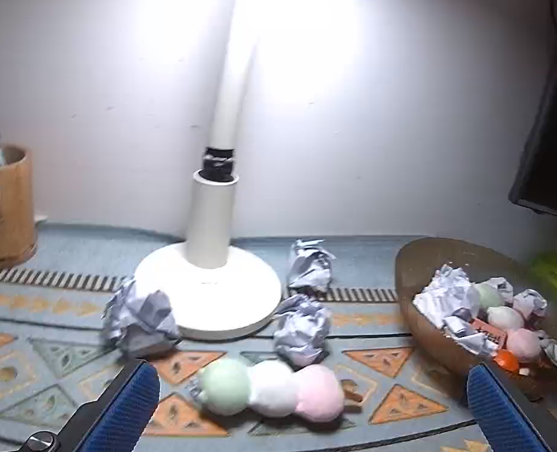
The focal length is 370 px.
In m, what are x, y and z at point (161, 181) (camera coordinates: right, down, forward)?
(-0.142, -0.055, 0.437)

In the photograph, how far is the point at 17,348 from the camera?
0.950 feet

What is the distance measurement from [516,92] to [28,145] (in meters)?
0.674

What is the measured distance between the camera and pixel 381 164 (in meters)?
0.474

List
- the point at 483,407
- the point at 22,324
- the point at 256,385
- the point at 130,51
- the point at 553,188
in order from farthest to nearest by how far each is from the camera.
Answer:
1. the point at 553,188
2. the point at 130,51
3. the point at 22,324
4. the point at 256,385
5. the point at 483,407

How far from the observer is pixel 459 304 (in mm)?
340

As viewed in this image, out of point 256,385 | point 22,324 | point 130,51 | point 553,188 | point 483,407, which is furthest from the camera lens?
point 553,188

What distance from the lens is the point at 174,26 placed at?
14.17 inches

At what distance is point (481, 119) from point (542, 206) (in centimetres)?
15.2

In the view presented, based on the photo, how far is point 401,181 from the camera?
0.490 m

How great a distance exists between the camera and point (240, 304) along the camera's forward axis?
397 mm

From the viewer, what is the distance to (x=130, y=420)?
0.085 meters

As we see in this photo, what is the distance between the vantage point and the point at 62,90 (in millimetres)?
364

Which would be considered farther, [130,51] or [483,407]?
[130,51]

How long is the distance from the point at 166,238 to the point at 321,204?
0.676 feet

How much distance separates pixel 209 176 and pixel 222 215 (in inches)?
1.69

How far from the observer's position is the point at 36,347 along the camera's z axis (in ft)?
0.980

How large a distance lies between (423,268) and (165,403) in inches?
13.55

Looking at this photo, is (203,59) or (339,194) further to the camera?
(339,194)

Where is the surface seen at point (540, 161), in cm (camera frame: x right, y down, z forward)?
(33.0, -9.0, 38.5)

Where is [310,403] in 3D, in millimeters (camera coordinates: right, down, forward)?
(24, 144, 277)

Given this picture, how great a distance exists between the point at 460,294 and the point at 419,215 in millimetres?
189

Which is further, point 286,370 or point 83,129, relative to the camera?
point 83,129
